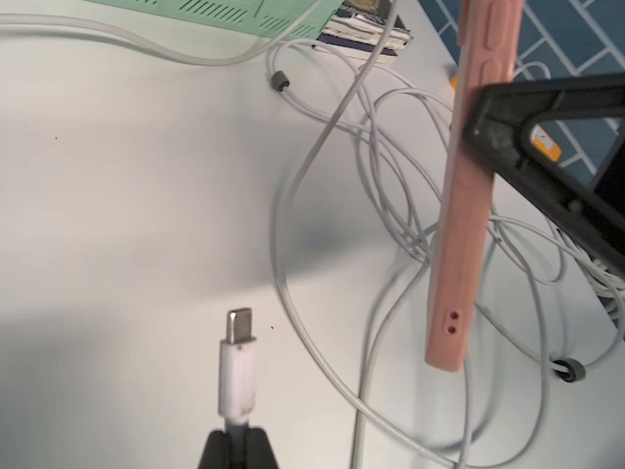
the surface at (253,112) behind the surface at (142,314) (depth) (mm):
109
the surface at (228,466) depth estimate (mm):
84
the surface at (85,289) distance from lens (mm):
169
